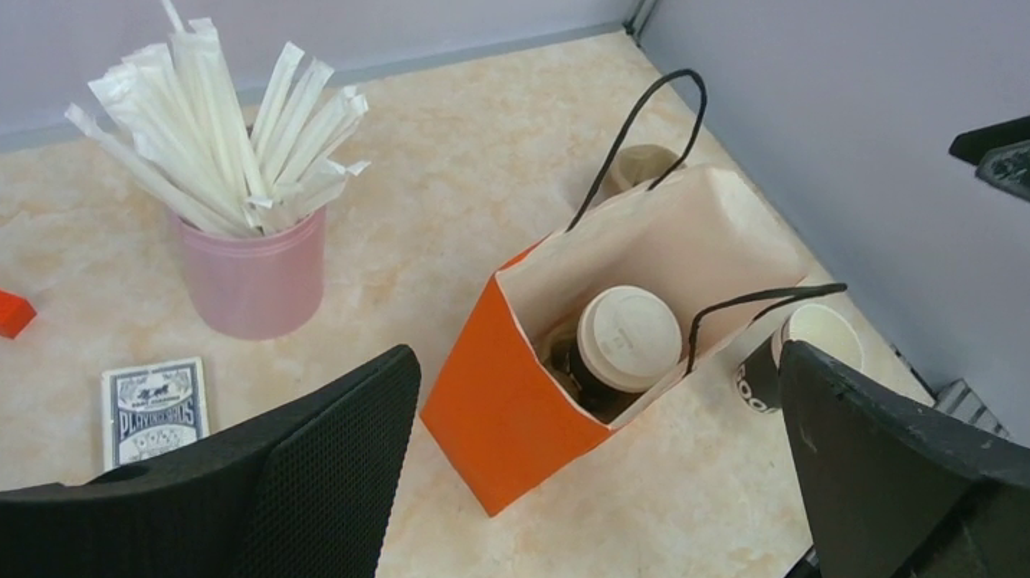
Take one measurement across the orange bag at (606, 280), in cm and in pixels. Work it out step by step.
Real span: about 32.9 cm
Edges: (427, 425), (738, 174)
Span in pixels = sqrt((738 - 427)^2 + (425 - 174)^2) = 400 px
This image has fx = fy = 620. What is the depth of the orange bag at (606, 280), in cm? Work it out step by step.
Depth = focal length * real span / span in pixels = 620 * 32.9 / 400 = 51.0 cm
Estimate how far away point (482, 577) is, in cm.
50.9
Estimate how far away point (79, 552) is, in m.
0.05
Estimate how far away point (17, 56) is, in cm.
51.4
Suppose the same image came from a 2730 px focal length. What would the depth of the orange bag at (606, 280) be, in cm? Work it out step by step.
Depth = focal length * real span / span in pixels = 2730 * 32.9 / 400 = 224.5 cm
